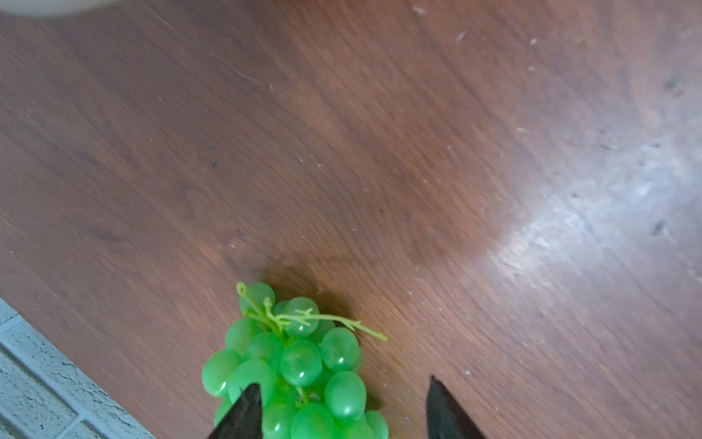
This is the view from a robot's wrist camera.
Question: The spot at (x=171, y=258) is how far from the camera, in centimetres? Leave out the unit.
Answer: 18.9

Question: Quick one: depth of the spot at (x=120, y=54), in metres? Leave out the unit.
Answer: 0.136

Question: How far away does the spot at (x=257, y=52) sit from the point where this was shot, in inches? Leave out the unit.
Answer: 4.5

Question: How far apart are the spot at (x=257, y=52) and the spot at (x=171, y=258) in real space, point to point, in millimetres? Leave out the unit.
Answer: 138

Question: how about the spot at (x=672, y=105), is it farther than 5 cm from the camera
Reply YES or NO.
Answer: YES

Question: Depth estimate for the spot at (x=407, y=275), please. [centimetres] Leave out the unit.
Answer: 13.3

